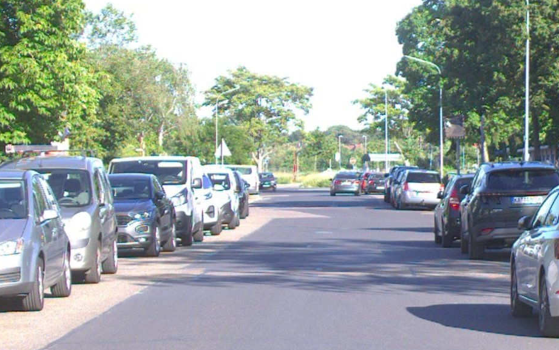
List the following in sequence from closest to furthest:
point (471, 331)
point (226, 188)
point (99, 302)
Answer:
point (471, 331) → point (99, 302) → point (226, 188)

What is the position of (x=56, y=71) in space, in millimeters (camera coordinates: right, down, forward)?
(-5132, -2367, 48202)

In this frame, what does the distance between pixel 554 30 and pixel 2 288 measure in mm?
57587

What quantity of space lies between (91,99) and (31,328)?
28.6 meters

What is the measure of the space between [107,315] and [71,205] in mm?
3811

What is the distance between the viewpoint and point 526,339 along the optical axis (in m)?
18.9

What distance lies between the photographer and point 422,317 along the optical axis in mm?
21335

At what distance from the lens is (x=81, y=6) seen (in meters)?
49.3

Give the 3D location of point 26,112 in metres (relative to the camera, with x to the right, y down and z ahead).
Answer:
(-5.92, -1.45, 48.87)

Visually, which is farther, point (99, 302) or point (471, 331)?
point (99, 302)

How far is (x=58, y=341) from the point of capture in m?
18.7

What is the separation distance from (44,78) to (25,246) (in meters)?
26.2

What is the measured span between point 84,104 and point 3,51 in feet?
8.08

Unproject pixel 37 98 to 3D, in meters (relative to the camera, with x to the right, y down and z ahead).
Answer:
(-5.63, -1.76, 48.80)

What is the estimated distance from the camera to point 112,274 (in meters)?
29.0

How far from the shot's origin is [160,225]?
37788 mm

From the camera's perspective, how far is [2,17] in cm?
4875

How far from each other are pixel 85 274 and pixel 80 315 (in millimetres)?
3769

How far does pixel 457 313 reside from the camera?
21.9 m

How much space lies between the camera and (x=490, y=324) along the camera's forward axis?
2043 centimetres

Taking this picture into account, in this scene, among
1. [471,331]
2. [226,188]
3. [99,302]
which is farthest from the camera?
[226,188]
